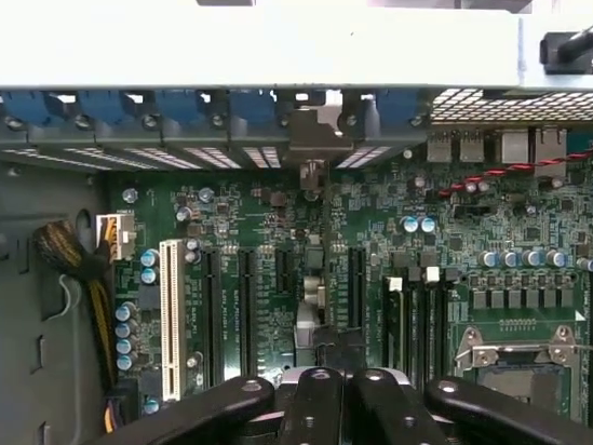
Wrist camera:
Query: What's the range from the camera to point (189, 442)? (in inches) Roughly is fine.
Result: It's 3 inches away.
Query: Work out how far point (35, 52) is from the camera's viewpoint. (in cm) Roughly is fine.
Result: I'd estimate 9 centimeters.
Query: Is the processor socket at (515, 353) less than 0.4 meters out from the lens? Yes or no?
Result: Yes
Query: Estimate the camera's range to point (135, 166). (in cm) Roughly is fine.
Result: Roughly 21 centimeters from the viewpoint.
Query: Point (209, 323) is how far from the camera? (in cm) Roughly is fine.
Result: Point (209, 323) sits about 24 centimeters away.
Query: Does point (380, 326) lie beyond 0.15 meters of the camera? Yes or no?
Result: Yes
